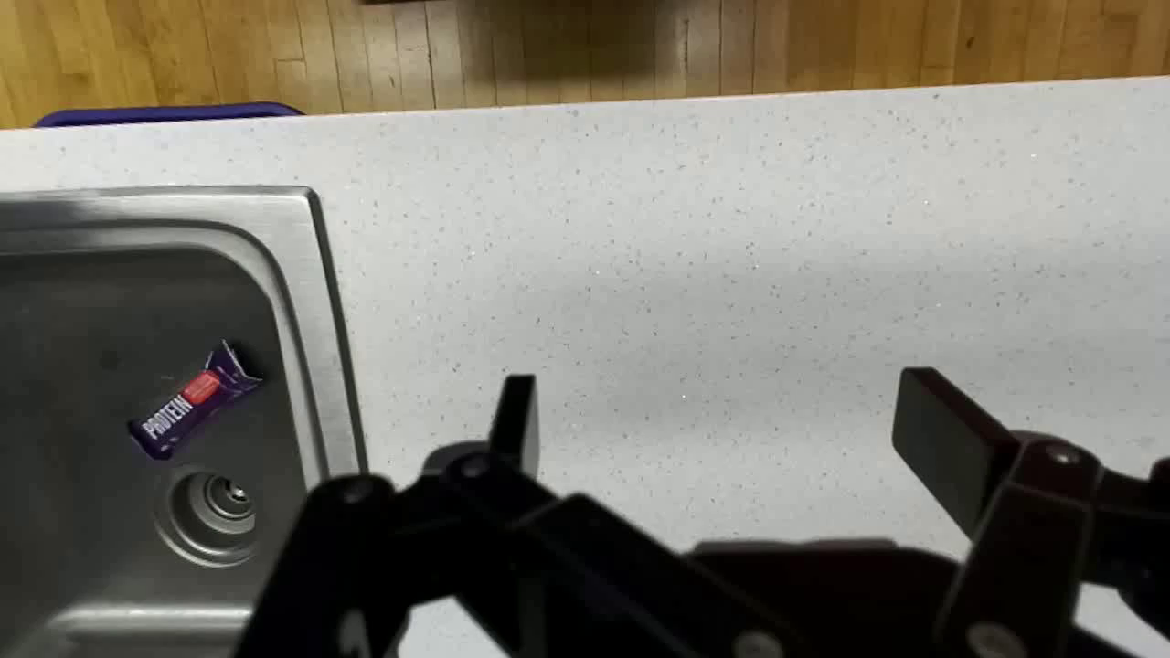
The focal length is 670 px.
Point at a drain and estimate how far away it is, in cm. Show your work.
Position in the image: (205, 514)
Endpoints: (199, 563), (214, 473)
Span in the image = sqrt((214 - 199)^2 + (563 - 473)^2) = 91 px
Real span ≈ 9.6 cm
Depth = focal length * real span / span in the image = 670 * 9.6 / 91 = 70.7 cm
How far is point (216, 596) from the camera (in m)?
0.689
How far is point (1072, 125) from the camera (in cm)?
39.3
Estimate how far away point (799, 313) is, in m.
0.432
